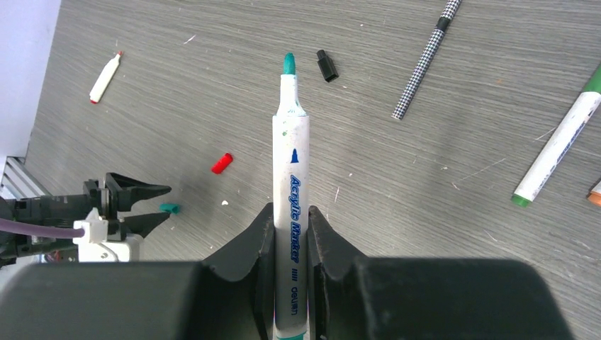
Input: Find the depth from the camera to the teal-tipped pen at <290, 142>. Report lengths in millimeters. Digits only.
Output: 102
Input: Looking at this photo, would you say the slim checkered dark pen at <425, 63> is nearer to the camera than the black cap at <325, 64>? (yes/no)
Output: Yes
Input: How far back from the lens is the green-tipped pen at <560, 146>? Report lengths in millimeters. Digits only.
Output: 223
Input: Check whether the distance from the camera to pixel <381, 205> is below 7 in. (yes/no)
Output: No
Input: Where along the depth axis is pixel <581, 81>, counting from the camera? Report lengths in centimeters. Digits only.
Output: 22.5
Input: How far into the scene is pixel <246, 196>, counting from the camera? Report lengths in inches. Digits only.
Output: 14.7
